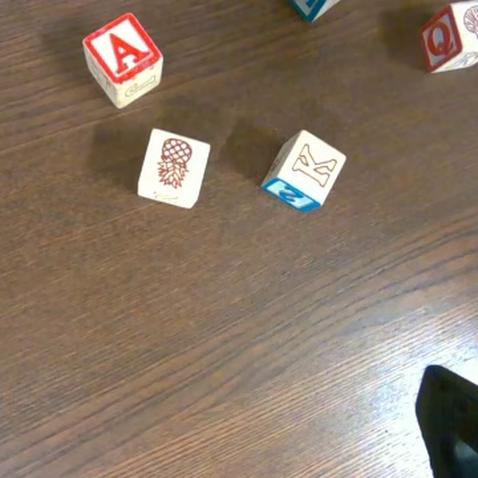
- What's the distance from the claw tips to the butterfly block @ column 124, row 57? Answer in a sentence.
- The gap between the jaw tips and the butterfly block @ column 124, row 57 is about 0.182 m.
